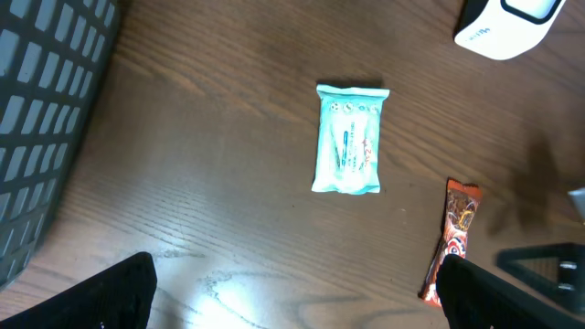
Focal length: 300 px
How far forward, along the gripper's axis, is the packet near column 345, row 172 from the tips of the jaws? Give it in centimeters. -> Still 24.8 cm.
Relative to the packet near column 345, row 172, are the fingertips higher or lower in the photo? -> In the photo, the fingertips appear lower than the packet near column 345, row 172.
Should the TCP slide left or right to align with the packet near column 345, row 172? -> right
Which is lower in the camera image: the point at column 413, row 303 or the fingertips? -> In the camera image, the point at column 413, row 303 appears lower than the fingertips.
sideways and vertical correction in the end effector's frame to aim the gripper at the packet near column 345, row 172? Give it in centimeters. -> You'd move 6.3 cm to the right and 9.4 cm down.
